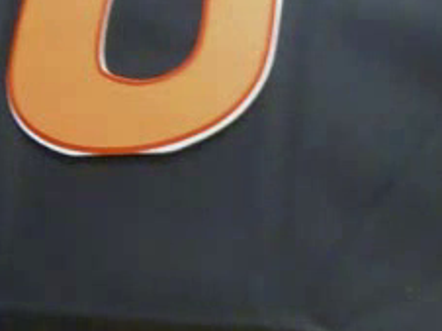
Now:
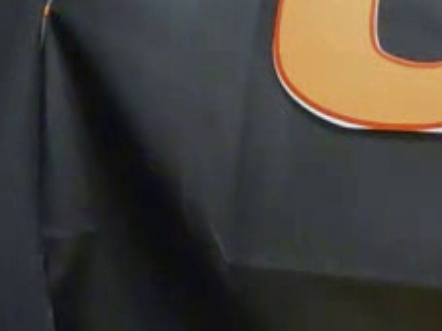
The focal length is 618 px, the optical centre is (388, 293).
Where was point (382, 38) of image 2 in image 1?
[107, 56]
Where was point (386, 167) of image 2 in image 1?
[107, 193]
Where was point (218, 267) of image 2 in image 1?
out of view
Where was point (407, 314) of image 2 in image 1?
out of view
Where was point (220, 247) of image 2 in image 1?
out of view
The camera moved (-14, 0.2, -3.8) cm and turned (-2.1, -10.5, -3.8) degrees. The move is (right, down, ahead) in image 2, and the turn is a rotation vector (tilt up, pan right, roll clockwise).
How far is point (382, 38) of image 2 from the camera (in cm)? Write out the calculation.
Match in image 1: (107, 56)
Lens distortion: too large to triangulate
Depth by eye: about 54.7 cm
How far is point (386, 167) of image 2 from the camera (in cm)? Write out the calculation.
Match in image 1: (107, 193)
Lens distortion: too large to triangulate
Depth by eye: about 55.7 cm
